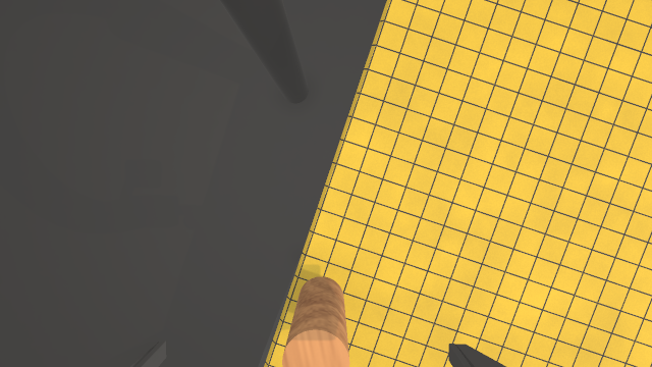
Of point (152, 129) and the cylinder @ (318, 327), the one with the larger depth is point (152, 129).
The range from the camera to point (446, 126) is 185 mm.
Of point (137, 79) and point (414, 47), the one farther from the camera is point (137, 79).
